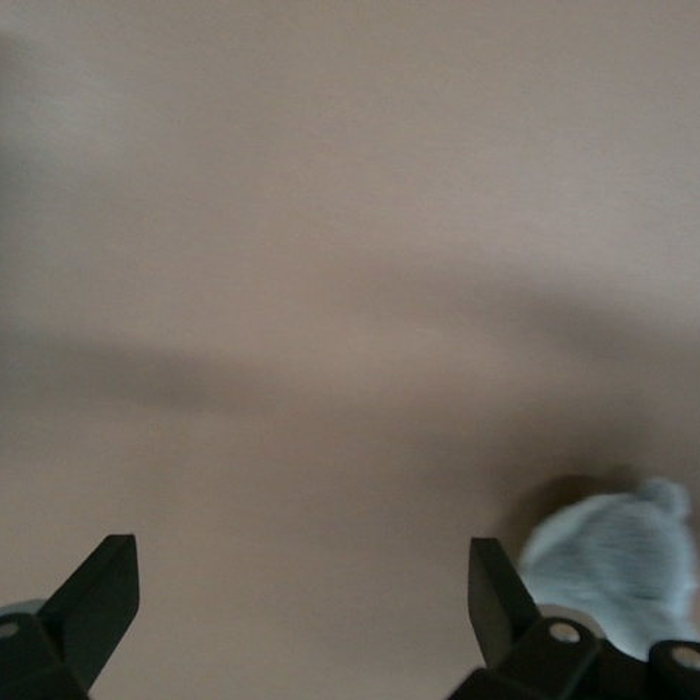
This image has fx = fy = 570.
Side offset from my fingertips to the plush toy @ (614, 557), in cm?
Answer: 15.1 to the right
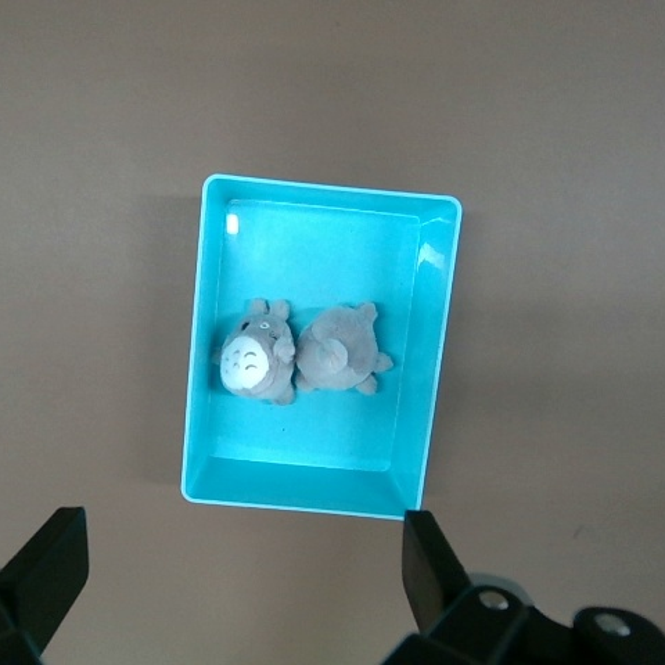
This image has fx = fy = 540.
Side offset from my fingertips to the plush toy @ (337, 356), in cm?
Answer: 6.6 to the right
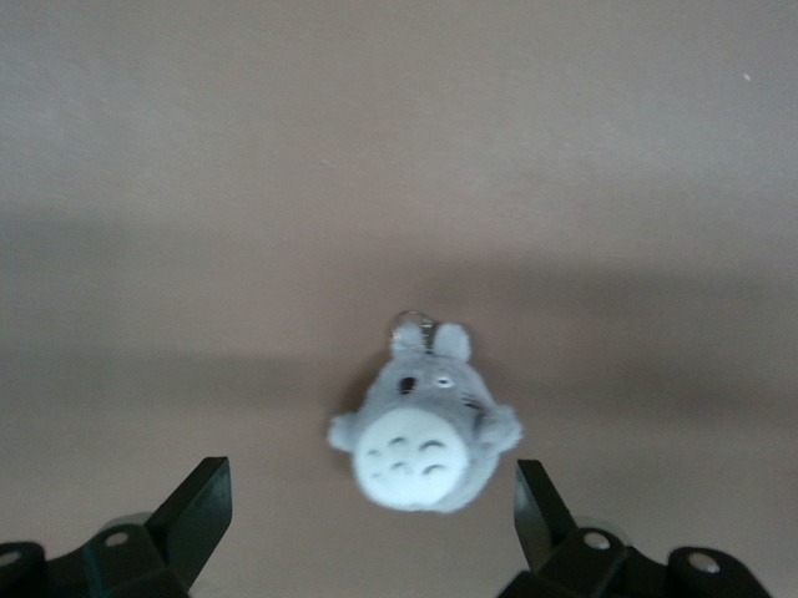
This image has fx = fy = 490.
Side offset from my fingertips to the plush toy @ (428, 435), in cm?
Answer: 2.3 to the right
